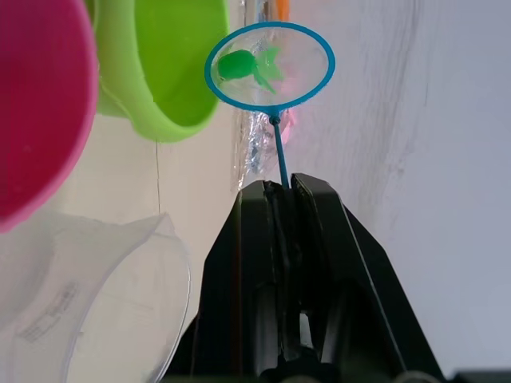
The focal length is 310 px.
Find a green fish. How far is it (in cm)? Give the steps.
Pixel: (238, 64)
Edges: (219, 74), (279, 70)
Size in the image = sqrt((279 - 219)^2 + (74 - 70)^2) = 60 px
True size ≈ 3.4 cm
Depth = focal length * true size / size in the image = 310 * 3.4 / 60 = 17.6 cm
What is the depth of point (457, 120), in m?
0.57
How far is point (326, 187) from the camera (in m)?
0.08
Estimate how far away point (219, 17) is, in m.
0.22
